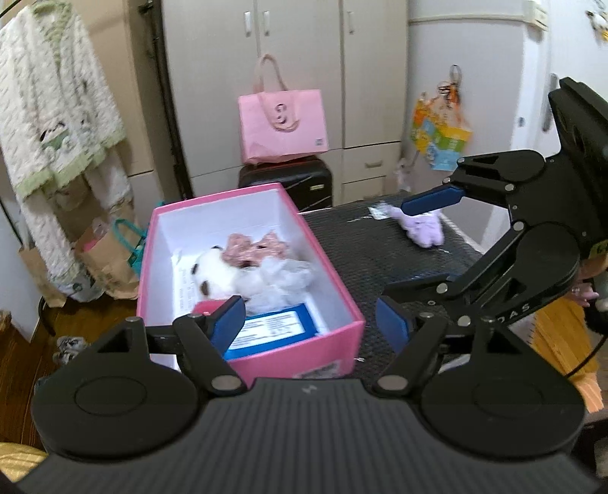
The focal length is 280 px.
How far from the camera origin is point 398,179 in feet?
4.514

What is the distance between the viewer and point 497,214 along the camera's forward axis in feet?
2.945

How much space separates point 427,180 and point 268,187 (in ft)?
3.435

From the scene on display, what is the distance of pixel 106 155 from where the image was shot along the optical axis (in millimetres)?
918

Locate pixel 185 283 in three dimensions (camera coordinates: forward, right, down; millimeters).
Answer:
(415, -193, 77)

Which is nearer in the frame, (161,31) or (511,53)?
(511,53)

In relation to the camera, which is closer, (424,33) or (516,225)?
(516,225)

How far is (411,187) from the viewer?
137.9 cm

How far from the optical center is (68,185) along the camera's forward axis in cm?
92.3

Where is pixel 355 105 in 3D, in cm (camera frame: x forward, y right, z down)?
(117.3, 21.4, -58.4)

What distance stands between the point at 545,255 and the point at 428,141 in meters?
1.048

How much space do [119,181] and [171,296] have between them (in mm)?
958

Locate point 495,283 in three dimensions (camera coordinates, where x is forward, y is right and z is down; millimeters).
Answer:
(123, 98, 25)

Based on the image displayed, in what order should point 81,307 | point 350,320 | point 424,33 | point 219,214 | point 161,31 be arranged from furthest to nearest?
1. point 81,307
2. point 424,33
3. point 161,31
4. point 219,214
5. point 350,320

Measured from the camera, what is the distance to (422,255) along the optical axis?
0.462 meters

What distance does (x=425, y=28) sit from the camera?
3.089 feet

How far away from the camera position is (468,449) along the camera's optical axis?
0.036 meters

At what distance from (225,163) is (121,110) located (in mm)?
533

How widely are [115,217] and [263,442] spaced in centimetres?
120.6

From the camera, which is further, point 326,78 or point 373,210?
point 326,78

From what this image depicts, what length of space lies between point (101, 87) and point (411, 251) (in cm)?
113.3

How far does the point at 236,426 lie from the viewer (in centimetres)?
4.3

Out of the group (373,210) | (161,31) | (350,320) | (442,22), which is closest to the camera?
(350,320)
